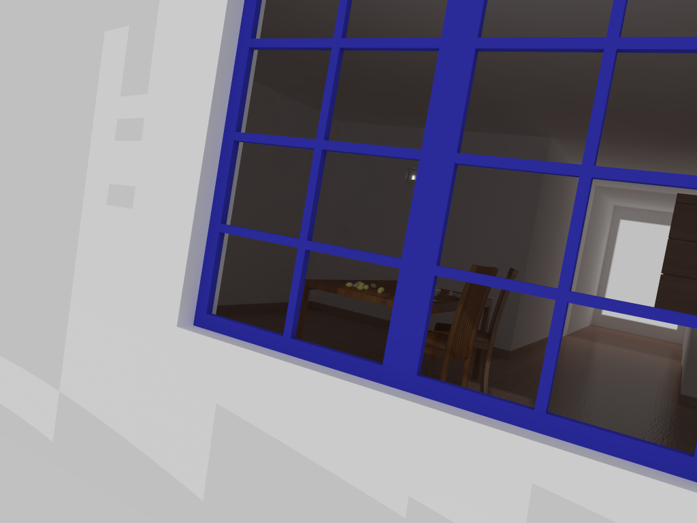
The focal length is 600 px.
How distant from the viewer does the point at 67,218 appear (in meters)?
2.51

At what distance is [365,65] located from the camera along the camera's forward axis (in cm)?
497

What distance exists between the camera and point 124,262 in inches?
91.8

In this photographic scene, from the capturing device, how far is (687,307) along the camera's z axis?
5.60 metres

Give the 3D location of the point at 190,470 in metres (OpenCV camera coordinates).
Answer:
(-0.56, 0.74, 2.13)

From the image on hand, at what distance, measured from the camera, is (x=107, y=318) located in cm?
237

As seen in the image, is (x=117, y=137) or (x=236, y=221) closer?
(x=117, y=137)

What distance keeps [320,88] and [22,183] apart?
12.8ft

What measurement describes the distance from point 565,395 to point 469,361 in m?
1.61

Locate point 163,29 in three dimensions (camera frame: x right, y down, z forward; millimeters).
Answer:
(-697, -871, 2269)

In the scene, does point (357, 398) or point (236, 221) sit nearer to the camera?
point (357, 398)

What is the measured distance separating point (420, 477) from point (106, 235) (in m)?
1.52

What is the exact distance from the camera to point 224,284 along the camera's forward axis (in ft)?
21.3

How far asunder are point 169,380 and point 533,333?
630cm

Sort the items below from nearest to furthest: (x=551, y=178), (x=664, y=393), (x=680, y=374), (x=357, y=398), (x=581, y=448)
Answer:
(x=581, y=448) → (x=357, y=398) → (x=664, y=393) → (x=551, y=178) → (x=680, y=374)

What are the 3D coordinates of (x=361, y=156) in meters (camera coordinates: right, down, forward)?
(0.16, -1.35, 7.77)

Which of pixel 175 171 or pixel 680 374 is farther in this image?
pixel 680 374

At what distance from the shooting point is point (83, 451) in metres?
2.41

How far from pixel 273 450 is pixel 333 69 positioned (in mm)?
1263

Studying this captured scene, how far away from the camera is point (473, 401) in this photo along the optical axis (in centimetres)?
173

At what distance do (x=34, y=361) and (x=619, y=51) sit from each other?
2486mm

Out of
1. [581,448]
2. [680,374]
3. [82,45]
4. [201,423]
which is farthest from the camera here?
[680,374]

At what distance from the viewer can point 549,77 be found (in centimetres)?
444
